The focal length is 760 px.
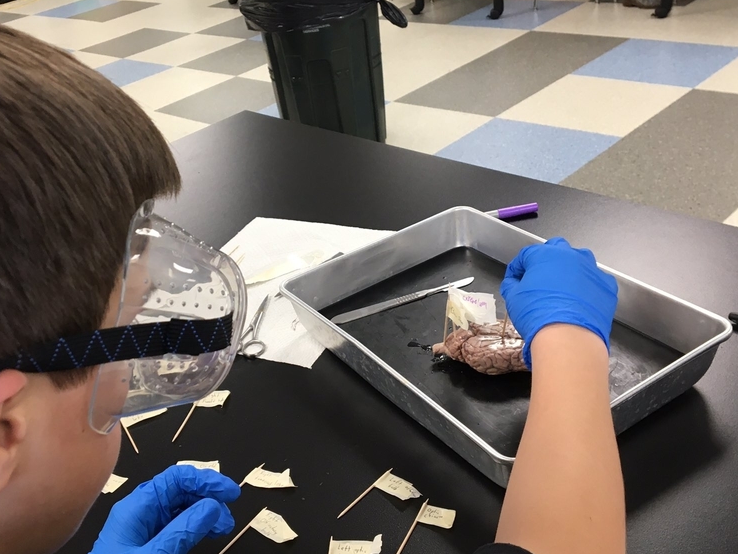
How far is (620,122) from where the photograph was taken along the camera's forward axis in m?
2.67

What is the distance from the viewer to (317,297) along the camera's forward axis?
944 mm

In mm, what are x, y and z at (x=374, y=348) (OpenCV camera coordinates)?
(6, 80, 860)

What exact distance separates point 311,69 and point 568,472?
2022 millimetres

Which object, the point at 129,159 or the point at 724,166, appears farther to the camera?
the point at 724,166

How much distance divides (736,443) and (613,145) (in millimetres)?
1985

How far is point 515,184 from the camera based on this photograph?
1119 millimetres

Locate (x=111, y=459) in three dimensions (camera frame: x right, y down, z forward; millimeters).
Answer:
(-209, 148, 610)

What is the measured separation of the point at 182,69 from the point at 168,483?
3.50 metres

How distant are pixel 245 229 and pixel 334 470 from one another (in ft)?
1.70

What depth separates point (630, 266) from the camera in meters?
0.91

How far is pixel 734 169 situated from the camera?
7.45 feet

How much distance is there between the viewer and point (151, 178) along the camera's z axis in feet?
1.88

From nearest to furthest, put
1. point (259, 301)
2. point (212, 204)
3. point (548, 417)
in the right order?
point (548, 417), point (259, 301), point (212, 204)

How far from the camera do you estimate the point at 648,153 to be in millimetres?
2427

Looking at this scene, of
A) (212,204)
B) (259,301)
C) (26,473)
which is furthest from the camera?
(212,204)

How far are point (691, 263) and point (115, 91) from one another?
67 cm

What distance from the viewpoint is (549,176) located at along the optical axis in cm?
238

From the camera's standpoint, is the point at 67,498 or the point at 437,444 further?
the point at 437,444

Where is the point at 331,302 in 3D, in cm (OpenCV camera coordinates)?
(-5, 3, 95)

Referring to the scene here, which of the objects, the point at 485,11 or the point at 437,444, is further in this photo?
the point at 485,11

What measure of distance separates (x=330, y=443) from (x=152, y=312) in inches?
10.2

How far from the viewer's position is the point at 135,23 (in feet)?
16.0
